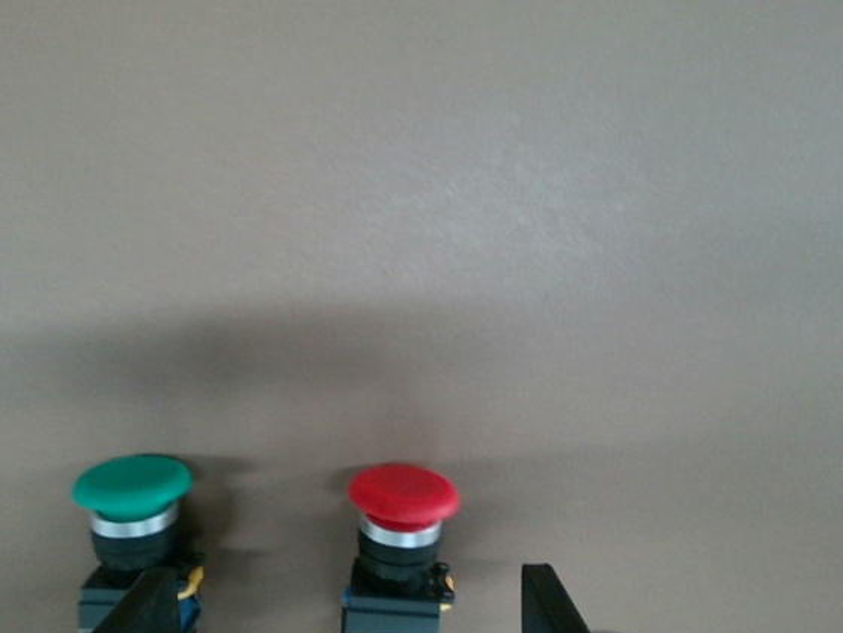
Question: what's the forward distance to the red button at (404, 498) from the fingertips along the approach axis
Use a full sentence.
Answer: Ignoring sideways offset, the red button at (404, 498) is ahead of the fingertips along the gripper's axis by 4cm.

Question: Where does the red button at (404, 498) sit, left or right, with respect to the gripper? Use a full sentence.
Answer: To line up with the red button at (404, 498), the gripper must shift right.

